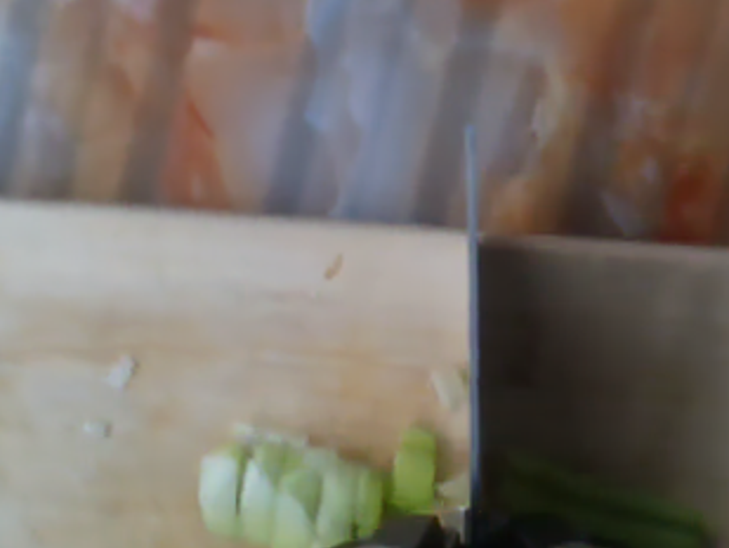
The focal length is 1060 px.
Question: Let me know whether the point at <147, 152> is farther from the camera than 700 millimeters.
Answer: nope

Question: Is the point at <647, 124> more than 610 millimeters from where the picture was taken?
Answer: nope

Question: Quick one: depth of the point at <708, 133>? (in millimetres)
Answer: ~276 millimeters

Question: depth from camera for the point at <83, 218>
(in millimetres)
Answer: ~287 millimeters

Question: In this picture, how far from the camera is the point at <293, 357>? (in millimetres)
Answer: ~282 millimeters

